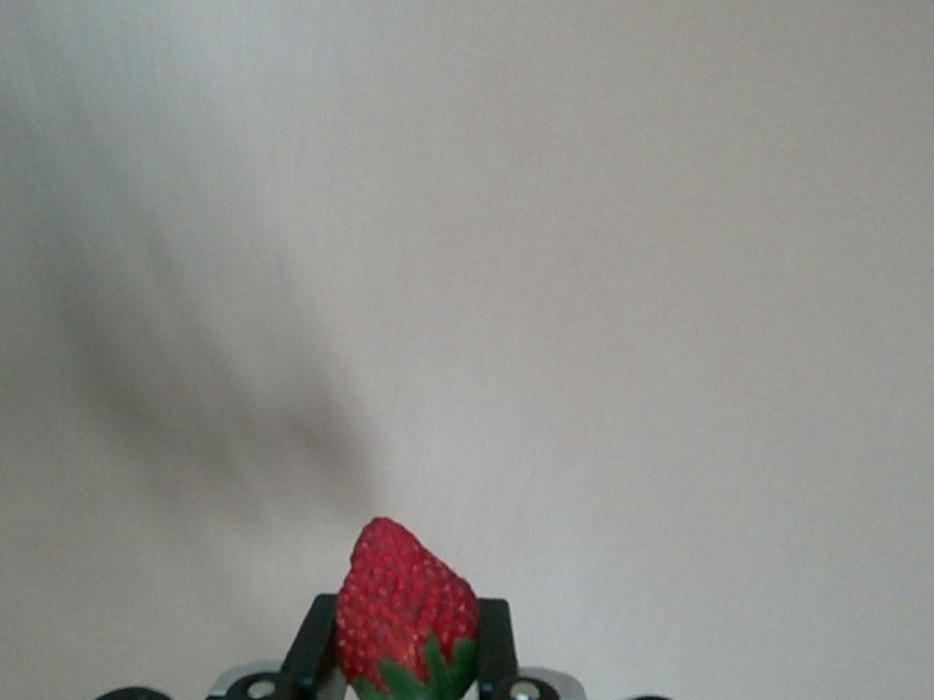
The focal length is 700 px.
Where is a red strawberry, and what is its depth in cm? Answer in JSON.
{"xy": [406, 610], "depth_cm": 13.5}
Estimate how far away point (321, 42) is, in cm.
20.8
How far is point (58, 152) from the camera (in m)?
0.195
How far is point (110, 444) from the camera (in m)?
0.203
